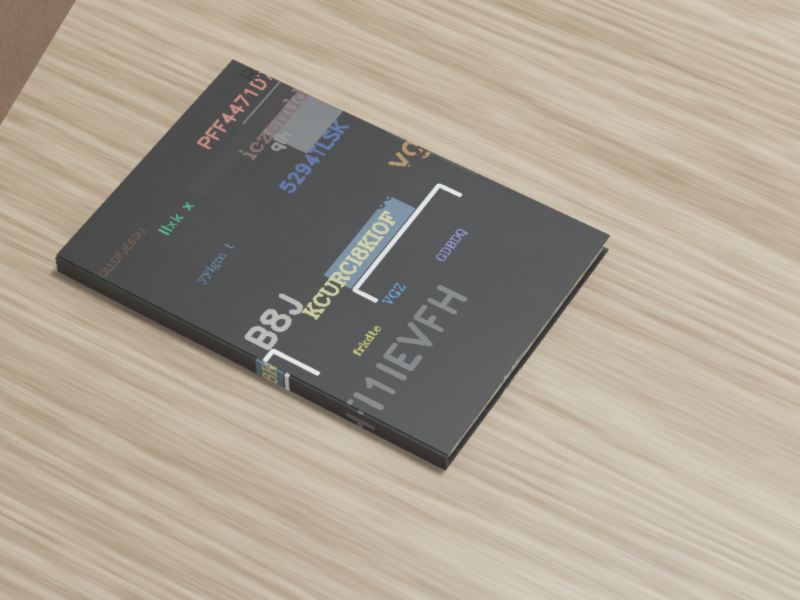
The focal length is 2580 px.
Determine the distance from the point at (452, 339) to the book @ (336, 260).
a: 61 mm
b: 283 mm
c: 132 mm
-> a: 61 mm
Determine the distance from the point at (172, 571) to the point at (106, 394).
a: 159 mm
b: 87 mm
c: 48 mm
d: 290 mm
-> b: 87 mm
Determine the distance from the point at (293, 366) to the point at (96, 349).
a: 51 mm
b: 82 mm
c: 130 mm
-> b: 82 mm
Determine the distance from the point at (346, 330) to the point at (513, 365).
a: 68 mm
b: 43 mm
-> a: 68 mm
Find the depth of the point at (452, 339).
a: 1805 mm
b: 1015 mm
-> b: 1015 mm
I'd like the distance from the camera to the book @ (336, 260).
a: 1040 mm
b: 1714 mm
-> a: 1040 mm
